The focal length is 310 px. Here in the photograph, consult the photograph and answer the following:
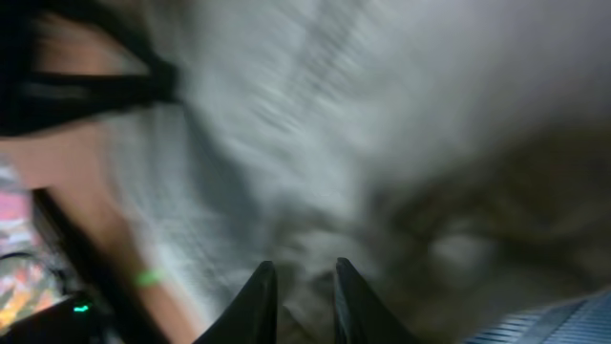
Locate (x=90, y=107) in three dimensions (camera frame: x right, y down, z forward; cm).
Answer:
(-9.6, -2.9, 13.9)

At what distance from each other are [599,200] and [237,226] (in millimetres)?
166

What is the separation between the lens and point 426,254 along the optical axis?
0.420 ft

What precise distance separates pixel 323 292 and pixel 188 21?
0.168 m

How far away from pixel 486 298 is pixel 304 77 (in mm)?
118

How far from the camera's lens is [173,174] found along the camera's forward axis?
21.8cm

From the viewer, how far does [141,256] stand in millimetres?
277

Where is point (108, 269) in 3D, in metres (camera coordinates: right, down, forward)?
(-0.207, 0.106, 0.327)

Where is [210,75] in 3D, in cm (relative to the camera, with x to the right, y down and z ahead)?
(-5.2, -5.4, 17.5)

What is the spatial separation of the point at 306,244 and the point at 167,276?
0.515ft

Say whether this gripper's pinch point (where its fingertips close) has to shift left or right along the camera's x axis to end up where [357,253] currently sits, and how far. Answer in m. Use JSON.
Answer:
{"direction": "right", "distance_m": 0.026}

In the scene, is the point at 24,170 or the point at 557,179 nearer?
the point at 557,179

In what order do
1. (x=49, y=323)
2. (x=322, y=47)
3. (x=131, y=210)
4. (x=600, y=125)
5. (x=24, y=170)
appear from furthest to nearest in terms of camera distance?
1. (x=24, y=170)
2. (x=49, y=323)
3. (x=131, y=210)
4. (x=322, y=47)
5. (x=600, y=125)

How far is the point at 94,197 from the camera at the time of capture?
301 millimetres

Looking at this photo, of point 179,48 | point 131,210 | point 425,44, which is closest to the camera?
point 425,44

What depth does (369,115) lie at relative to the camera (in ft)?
0.426

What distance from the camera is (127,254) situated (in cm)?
29.2

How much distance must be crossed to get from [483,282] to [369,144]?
0.069 meters

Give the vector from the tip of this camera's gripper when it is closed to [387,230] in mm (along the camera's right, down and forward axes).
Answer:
(38, -8, 42)

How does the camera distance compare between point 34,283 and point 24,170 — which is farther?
point 24,170

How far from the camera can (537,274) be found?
107 millimetres

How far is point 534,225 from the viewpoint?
0.104m

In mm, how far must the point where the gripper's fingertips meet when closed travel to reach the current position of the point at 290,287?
89

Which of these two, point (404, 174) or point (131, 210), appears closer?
point (404, 174)

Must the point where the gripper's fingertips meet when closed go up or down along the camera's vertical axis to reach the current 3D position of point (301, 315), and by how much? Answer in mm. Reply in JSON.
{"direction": "down", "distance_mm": 49}

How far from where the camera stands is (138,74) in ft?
0.507
